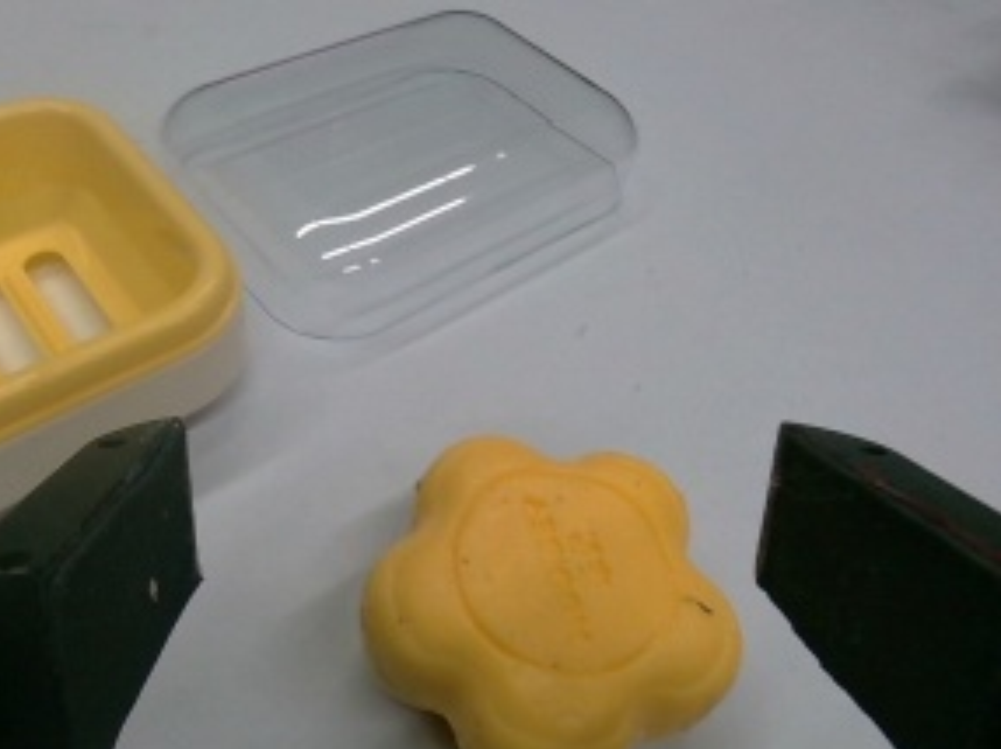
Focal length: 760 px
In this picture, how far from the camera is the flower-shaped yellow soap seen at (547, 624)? Approximately 12.1 centimetres.
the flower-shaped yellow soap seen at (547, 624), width I'd say 5.9 centimetres.
